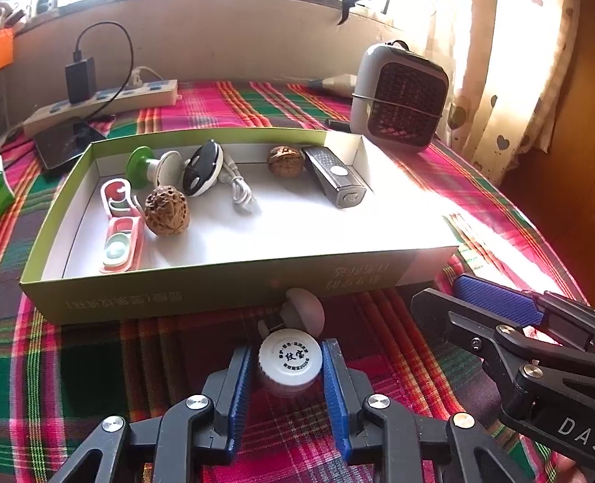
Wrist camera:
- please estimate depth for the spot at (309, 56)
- 51.9 cm
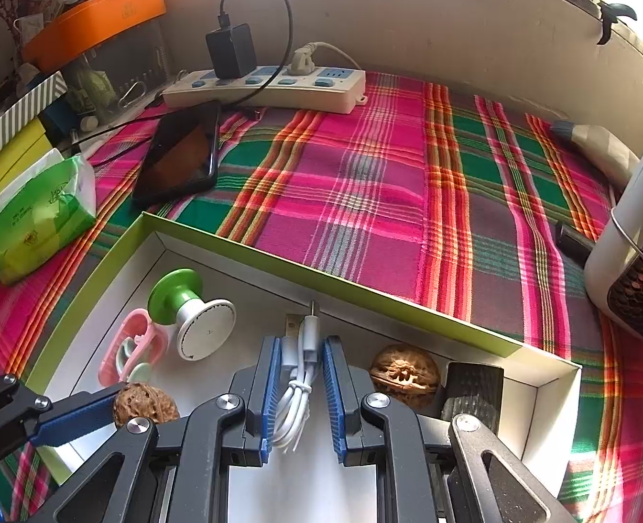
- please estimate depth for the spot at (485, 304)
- 14.5 cm
